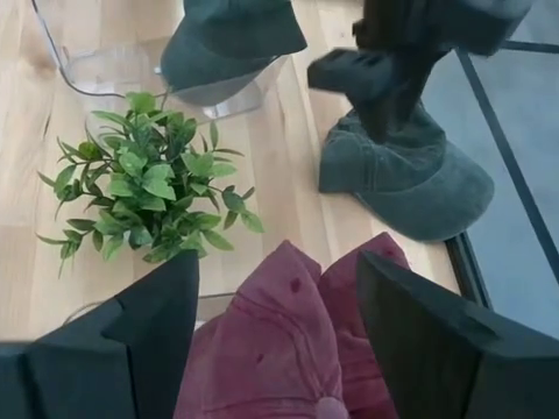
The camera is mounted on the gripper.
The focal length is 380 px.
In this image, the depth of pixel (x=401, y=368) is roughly 8 cm.
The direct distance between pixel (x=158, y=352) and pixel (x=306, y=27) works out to 62 cm.
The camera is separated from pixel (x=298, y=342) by 23 cm.
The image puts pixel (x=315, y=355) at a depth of 22 cm.
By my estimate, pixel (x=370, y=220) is 49 cm from the camera.
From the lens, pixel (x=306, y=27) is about 61 cm away.
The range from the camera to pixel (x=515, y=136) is 197 cm.
